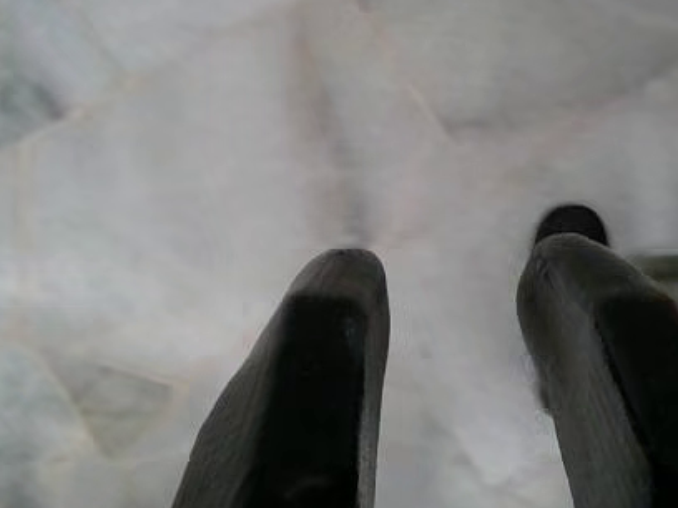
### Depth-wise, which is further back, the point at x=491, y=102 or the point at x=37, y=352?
The point at x=37, y=352.

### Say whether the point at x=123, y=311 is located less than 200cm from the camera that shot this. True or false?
True.

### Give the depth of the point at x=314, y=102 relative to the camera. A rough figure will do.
67cm.

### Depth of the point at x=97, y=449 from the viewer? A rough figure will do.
74cm.

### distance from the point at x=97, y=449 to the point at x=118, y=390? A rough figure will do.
7cm.

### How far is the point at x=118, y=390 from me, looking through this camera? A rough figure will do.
73cm.

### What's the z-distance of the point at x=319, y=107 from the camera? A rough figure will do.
67cm.

